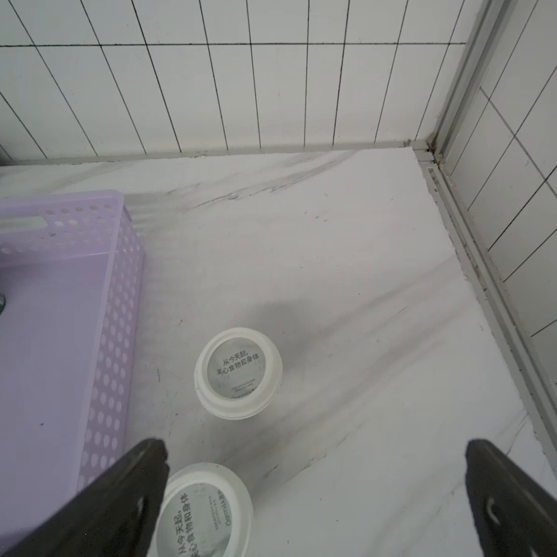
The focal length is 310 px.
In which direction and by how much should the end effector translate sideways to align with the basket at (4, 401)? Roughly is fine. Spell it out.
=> Left: thirty-one centimetres
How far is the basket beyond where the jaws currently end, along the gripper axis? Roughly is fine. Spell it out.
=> Sixteen centimetres
